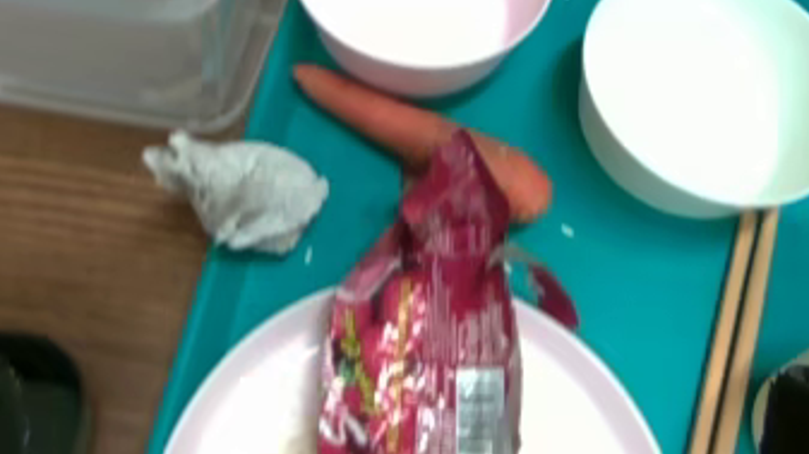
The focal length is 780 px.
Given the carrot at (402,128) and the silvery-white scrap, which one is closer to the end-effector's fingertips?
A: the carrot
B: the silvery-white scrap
B
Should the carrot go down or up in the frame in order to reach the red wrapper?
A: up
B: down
B
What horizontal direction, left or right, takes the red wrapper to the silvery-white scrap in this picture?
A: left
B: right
A
